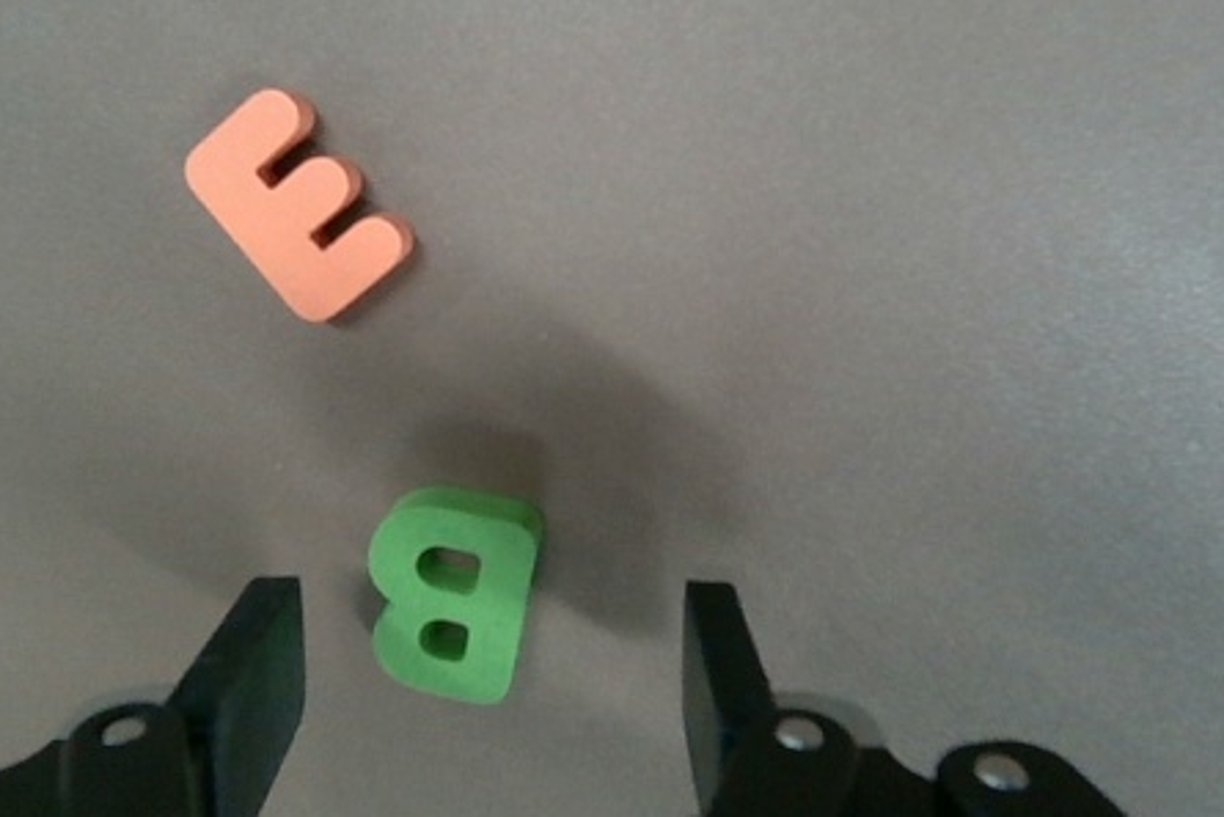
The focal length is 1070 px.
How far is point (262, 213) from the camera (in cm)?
15.4
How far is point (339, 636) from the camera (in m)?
0.17
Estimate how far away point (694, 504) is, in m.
0.17
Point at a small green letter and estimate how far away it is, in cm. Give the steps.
Location: (452, 551)
Opposite edges: (425, 689), (466, 490)
Apparent size = √((466 − 425)² + (689 − 490)²) = 203 px
True size ≈ 3.3 cm
Distance from the camera = focal length × true size / apparent size = 1070 × 3.3 / 203 = 17.4 cm
